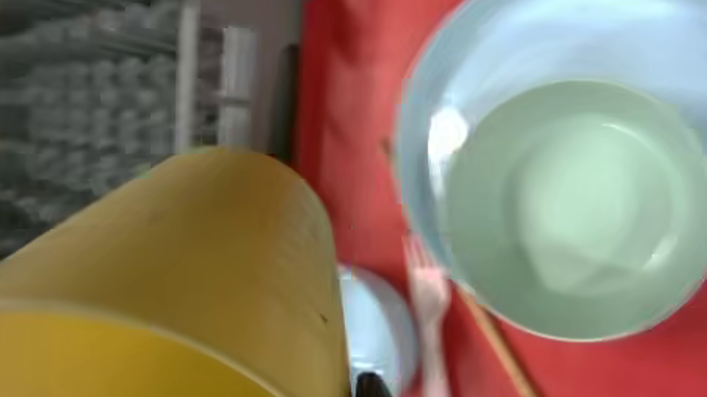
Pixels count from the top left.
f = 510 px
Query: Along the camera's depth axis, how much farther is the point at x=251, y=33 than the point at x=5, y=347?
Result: 9.8 in
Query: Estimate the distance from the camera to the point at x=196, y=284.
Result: 2.7 in
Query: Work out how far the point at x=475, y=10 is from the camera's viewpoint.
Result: 11.5 in
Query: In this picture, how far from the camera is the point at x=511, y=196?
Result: 11.4 in
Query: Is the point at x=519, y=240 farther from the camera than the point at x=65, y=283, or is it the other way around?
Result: the point at x=519, y=240
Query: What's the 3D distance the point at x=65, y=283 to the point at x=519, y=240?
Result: 10.3 in
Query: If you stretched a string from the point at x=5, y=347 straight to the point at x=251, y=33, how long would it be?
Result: 11.2 in
